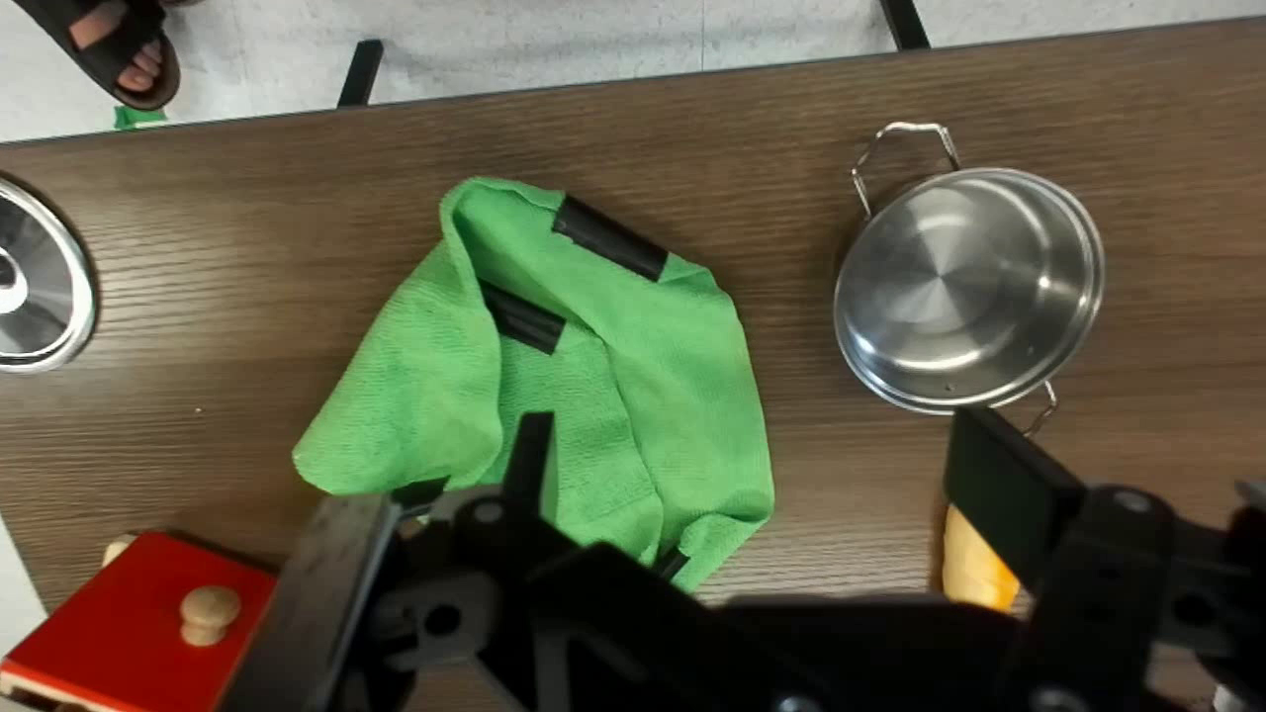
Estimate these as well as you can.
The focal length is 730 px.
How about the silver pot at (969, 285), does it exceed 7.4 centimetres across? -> yep
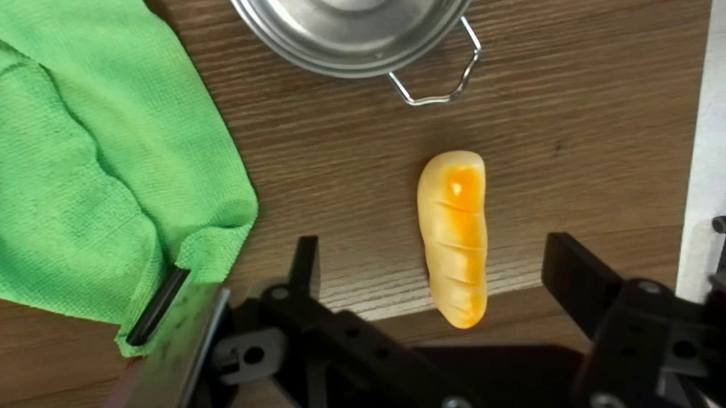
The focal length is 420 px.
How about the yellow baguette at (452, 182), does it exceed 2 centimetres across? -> yep
